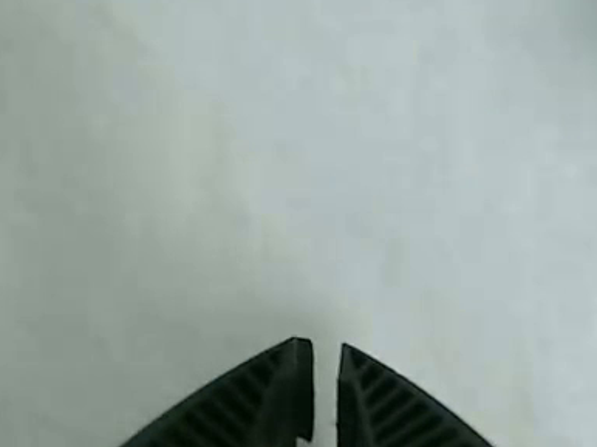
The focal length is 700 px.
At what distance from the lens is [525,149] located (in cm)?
13.7

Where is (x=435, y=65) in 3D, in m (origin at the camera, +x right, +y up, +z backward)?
(0.028, 0.032, -0.142)

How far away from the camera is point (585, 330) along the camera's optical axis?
130 mm

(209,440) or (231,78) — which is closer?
(209,440)

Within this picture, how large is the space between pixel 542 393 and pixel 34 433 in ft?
0.328

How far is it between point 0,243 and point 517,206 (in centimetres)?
10.5

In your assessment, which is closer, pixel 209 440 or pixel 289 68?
pixel 209 440

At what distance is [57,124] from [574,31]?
10.7cm

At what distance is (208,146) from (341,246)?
0.113 feet

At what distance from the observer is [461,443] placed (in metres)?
0.095

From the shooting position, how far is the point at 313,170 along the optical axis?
14.2 centimetres

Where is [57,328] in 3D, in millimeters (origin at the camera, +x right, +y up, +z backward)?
(-48, -21, -145)

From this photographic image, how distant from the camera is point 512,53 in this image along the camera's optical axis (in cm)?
14.0

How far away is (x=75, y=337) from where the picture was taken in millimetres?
144

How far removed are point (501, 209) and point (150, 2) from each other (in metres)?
0.085

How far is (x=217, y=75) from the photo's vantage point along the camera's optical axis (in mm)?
148

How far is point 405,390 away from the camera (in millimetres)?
108

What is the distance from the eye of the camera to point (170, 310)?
5.58 inches

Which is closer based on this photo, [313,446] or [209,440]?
[209,440]

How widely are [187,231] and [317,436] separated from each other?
0.160 feet

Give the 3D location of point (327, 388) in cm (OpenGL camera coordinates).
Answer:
(0.6, -3.3, -13.5)
